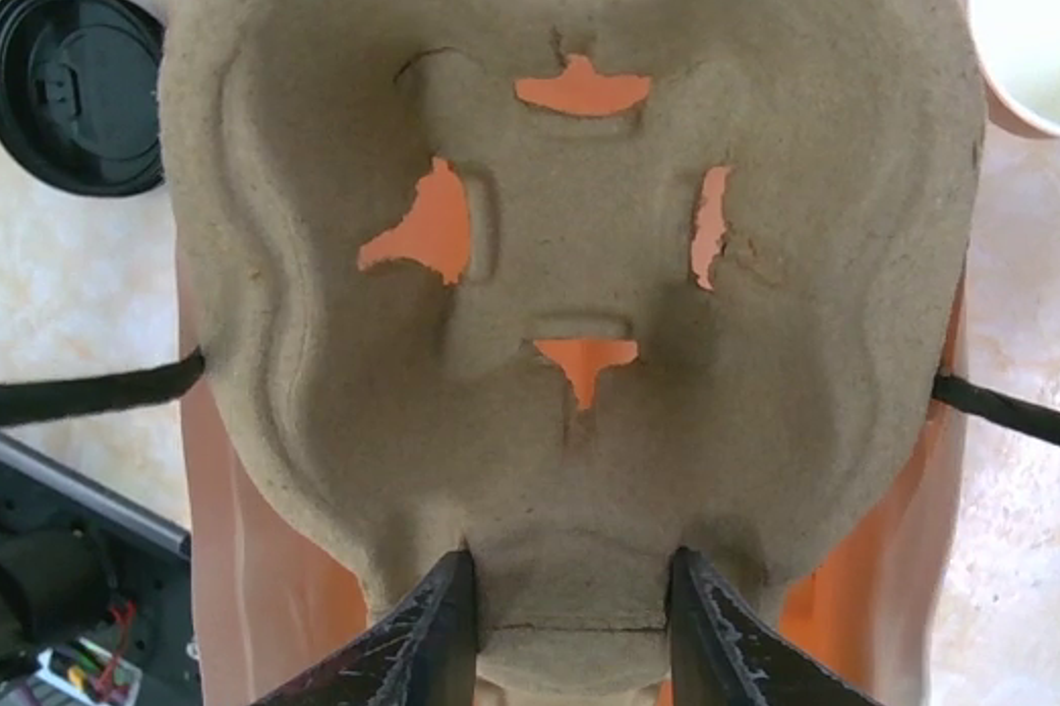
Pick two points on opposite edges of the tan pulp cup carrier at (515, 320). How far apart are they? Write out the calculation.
Physical span ≈ 10.1 cm
Edges: (186, 320), (949, 320)
Span in the image = 949 − 186 = 763 px
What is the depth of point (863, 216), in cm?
11.5
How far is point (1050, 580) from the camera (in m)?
0.380
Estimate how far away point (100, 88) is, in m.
0.405
